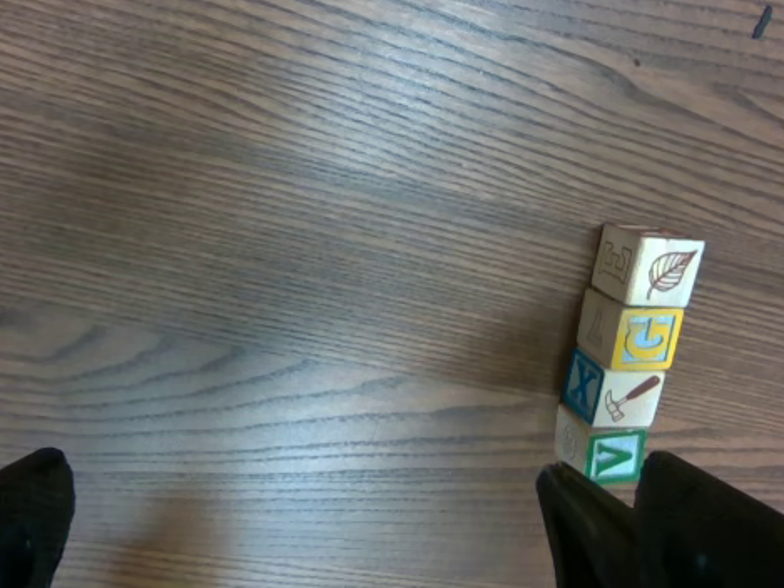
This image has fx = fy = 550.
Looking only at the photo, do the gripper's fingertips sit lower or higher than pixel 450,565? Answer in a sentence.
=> In the photo, the gripper's fingertips appear higher than pixel 450,565.
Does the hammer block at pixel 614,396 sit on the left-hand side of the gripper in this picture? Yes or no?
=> no
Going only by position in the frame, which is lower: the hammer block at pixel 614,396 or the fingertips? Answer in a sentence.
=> In the frame, the fingertips appear lower than the hammer block at pixel 614,396.
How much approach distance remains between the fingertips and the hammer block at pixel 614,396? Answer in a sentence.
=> Looking down the gripper's axis, the fingertips are behind the hammer block at pixel 614,396 by 0.131 m.
